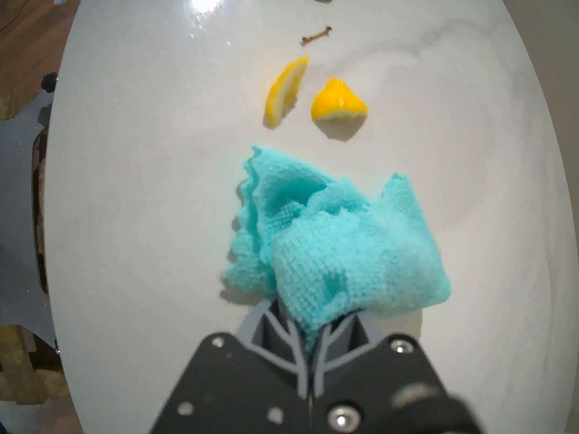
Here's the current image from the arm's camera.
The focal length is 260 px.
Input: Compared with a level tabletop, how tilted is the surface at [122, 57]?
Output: around 0 degrees
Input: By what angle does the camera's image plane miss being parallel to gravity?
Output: around 62 degrees
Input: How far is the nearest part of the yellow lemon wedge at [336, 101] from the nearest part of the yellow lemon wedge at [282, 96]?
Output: around 1.0 centimetres
